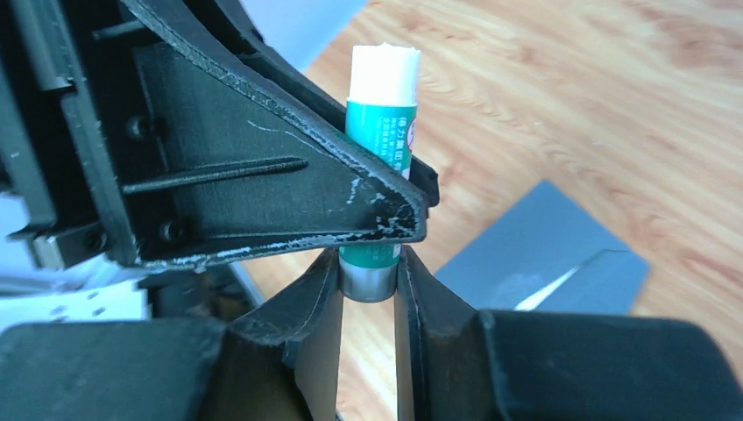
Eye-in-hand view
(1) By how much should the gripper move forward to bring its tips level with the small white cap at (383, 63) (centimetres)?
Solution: 0.7 cm
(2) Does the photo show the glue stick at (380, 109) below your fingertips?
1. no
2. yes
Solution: 1
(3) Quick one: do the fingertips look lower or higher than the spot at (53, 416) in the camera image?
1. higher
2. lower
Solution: 1
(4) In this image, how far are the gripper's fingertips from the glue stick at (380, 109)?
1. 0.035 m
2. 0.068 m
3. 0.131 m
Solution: 2
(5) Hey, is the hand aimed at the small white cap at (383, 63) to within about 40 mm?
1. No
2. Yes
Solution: 1
